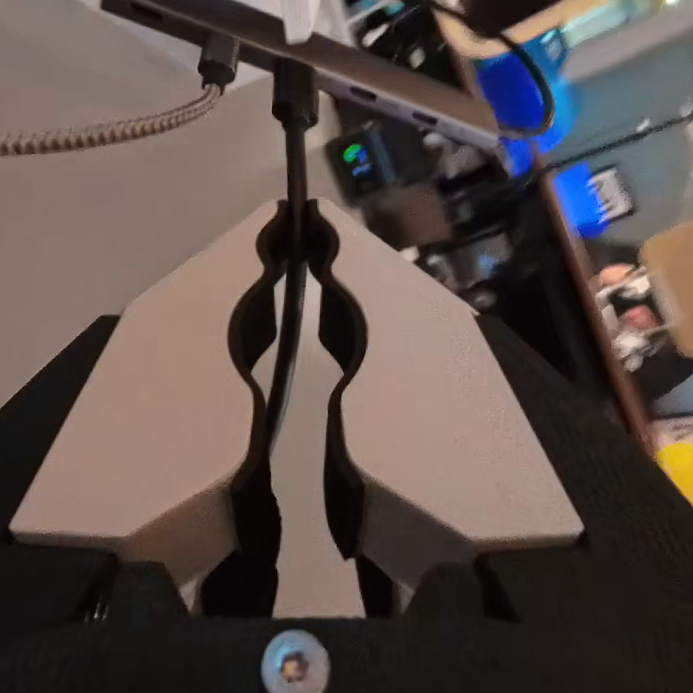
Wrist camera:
please estimate depth for the spot at pixel (675, 358)
A. 219.8 cm
B. 825.9 cm
C. 426.1 cm
A.
Could you estimate how far the hub @ (198, 12) is from the camera?
A. 24.6 cm
B. 14.0 cm
B.
Is distance camera to the spot at pixel (397, 352) smaller than 4 cm?
A. Yes
B. No
B.
How far into the scene is the spot at pixel (113, 214), counting from the camera?
A. 28.2 cm
B. 13.8 cm
A.
How far is the spot at pixel (500, 155) from me, looking through this camera?
A. 563.3 cm
B. 947.9 cm
C. 334.7 cm
D. 198.9 cm
D.
How far off is the spot at pixel (675, 358) from the hub @ (198, 12)?
A. 237.0 cm
B. 161.5 cm
A.
From the camera, how far is the spot at pixel (663, 186)?
A. 369.1 cm
B. 532.4 cm
A.
